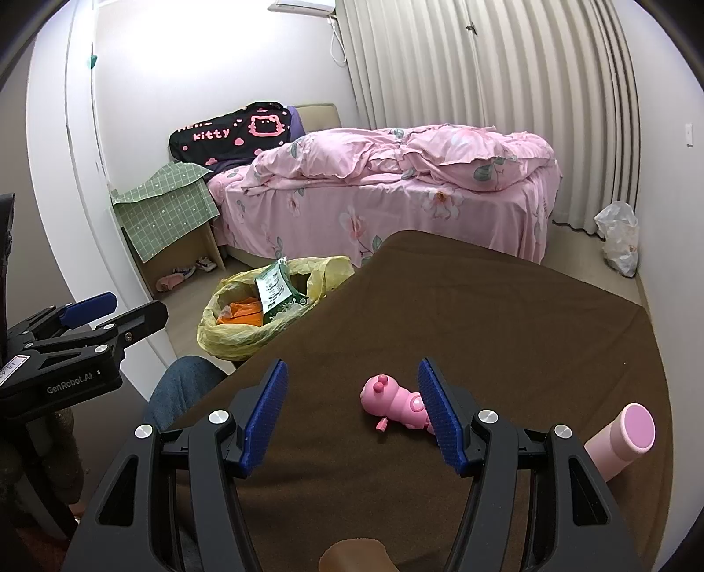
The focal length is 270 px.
distance from the orange wrapper @ 244,310 to the brown table @ 506,317 = 44.8 cm.
farther from lens, the spot at 416,68 or the brown table @ 506,317 = The spot at 416,68.
the green-and-white packet @ 275,293 range from camera = 43.5 cm.
the orange wrapper @ 244,310 camera distance = 49.8 cm.
the pink caterpillar toy @ 394,405 observed depth = 21.4 cm.
depth at the yellow bag @ 238,337 = 35.5 cm.
estimated 3D distance, the green-and-white packet @ 275,293 to the yellow bag @ 238,337 = 10.7 cm.
